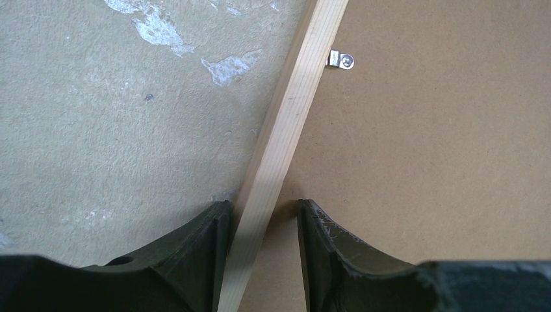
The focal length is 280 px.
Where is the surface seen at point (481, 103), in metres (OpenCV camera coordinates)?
(0.136, -0.038, 0.186)

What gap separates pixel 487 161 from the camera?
0.640 feet

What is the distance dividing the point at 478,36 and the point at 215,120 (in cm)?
17.4

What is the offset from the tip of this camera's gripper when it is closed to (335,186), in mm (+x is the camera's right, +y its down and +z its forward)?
(41, -8, 17)

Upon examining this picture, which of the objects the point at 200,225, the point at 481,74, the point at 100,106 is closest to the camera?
the point at 200,225

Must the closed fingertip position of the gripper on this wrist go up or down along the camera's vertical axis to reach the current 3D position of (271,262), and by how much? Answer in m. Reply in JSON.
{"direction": "down", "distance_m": 0.035}

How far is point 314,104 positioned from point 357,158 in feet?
0.138

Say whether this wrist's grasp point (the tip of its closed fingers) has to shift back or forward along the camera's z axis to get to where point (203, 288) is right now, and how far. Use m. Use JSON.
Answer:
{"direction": "back", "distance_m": 0.053}

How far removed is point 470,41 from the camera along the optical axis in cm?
17.6

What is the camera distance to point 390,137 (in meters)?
0.170

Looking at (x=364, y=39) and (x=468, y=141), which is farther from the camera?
(x=468, y=141)

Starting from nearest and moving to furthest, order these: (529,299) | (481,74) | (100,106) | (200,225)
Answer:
1. (529,299)
2. (200,225)
3. (100,106)
4. (481,74)

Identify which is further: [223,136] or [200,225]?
[223,136]

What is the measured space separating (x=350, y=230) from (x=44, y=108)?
0.170m

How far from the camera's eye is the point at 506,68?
187 millimetres

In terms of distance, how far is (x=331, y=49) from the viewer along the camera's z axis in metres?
0.151

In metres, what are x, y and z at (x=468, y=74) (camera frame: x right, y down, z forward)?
(0.123, -0.055, 0.179)

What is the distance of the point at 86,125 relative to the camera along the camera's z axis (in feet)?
0.416

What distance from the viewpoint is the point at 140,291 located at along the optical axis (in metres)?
0.053

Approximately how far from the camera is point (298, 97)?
0.139 m

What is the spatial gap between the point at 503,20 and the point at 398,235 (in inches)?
6.17

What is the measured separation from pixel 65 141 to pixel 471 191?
9.63 inches

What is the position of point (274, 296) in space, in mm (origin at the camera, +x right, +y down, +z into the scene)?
(-3, 83, 167)

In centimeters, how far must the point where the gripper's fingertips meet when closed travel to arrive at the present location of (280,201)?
1.3

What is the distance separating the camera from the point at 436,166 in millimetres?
184

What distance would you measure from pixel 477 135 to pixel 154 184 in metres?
0.206
